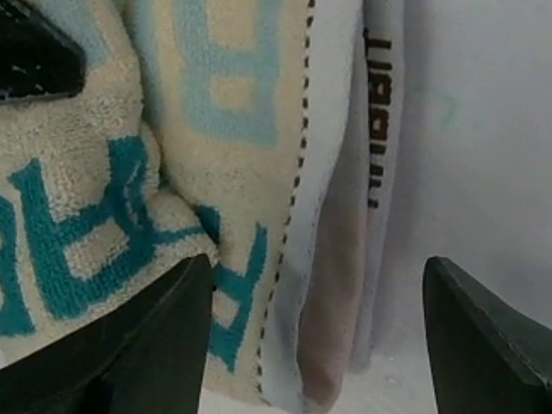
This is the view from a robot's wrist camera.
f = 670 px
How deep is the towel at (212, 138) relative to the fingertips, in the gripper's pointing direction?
Approximately 46mm.
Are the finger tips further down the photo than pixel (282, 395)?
No.
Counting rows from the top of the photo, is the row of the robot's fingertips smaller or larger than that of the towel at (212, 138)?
Larger.
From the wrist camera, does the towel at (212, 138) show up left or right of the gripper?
Left.
